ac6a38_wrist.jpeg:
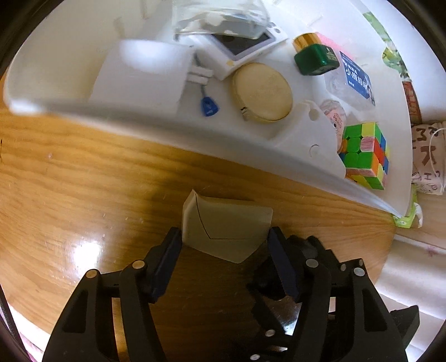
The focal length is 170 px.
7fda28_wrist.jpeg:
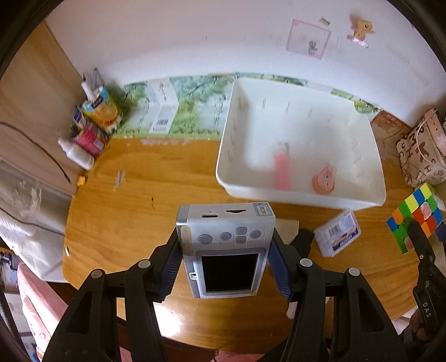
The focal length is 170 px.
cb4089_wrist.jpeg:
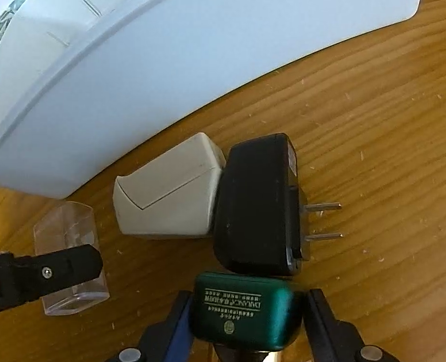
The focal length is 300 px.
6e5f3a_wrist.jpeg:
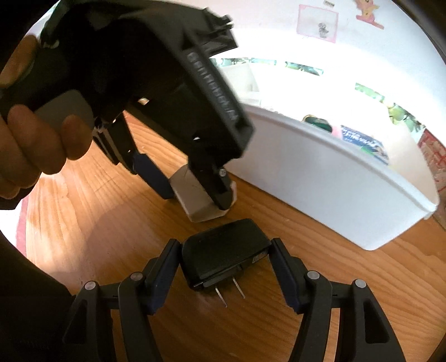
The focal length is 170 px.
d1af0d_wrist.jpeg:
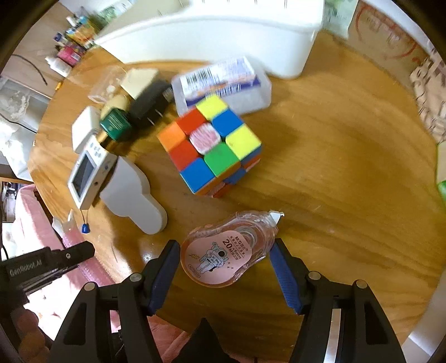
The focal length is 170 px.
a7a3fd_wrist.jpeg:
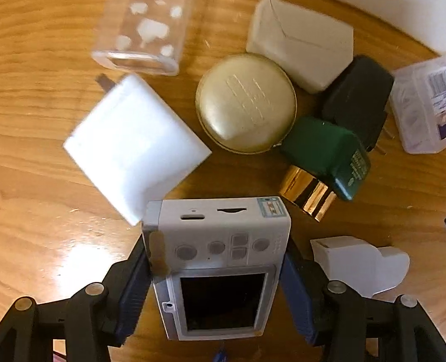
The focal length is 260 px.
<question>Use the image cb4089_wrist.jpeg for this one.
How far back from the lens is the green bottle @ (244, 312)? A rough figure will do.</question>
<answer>9 cm</answer>
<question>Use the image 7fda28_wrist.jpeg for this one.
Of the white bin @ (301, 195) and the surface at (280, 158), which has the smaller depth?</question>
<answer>The white bin @ (301, 195)</answer>
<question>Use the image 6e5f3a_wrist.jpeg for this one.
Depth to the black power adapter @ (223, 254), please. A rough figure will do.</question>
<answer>10 cm</answer>
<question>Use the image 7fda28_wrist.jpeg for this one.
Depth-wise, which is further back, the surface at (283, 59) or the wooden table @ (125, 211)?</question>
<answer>The wooden table @ (125, 211)</answer>
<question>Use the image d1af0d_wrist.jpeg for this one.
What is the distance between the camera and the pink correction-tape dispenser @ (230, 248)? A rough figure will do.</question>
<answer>11 cm</answer>
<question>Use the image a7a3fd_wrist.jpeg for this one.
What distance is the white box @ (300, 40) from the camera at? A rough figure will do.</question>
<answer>11 cm</answer>
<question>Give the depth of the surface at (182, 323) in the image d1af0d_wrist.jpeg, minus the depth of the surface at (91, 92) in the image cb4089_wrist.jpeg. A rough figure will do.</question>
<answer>4 cm</answer>
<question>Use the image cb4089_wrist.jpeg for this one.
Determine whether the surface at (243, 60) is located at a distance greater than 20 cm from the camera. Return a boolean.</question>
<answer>False</answer>
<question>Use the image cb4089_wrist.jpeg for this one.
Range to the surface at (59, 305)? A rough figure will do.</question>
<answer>14 cm</answer>
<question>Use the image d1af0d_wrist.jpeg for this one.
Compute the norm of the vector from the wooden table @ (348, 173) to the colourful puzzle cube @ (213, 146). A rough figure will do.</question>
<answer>14 cm</answer>
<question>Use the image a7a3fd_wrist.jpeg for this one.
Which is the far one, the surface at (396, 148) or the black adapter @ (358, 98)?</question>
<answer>The surface at (396, 148)</answer>
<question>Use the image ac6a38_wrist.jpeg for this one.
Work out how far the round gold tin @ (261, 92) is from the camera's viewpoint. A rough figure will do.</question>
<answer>11 cm</answer>
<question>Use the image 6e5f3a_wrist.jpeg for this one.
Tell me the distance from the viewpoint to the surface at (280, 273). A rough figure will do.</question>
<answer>9 cm</answer>
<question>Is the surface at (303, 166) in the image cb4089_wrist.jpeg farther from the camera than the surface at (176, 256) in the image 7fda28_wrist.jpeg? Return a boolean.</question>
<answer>True</answer>
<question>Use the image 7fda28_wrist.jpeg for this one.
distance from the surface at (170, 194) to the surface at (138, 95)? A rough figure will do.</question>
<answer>29 cm</answer>
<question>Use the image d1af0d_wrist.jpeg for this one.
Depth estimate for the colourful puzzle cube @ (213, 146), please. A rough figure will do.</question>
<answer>11 cm</answer>
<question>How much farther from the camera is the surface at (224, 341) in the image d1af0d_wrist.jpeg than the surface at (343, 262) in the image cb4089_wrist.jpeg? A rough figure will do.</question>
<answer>4 cm</answer>
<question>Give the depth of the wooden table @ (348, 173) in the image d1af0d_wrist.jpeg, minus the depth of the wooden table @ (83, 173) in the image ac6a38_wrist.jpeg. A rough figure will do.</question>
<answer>5 cm</answer>
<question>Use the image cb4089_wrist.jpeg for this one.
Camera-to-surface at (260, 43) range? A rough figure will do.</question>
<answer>14 cm</answer>
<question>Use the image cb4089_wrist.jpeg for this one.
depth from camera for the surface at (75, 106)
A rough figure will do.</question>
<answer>13 cm</answer>
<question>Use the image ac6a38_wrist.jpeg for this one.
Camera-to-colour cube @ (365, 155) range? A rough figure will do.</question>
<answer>12 cm</answer>
